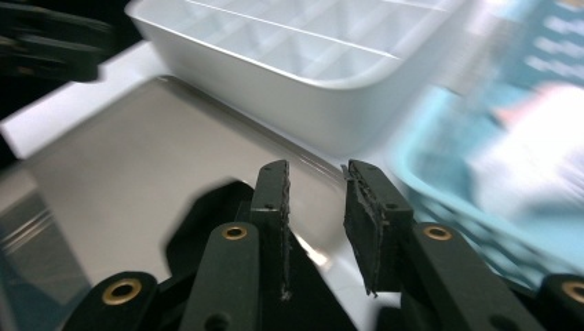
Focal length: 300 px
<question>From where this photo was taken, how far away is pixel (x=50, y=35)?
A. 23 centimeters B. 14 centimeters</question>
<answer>A</answer>
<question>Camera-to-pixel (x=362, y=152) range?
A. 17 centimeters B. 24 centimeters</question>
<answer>B</answer>
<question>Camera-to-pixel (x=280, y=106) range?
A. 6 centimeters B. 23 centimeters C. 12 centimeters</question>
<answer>B</answer>
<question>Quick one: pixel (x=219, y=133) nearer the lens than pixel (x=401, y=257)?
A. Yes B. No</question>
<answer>B</answer>
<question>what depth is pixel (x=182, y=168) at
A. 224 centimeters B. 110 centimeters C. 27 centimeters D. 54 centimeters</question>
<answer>C</answer>
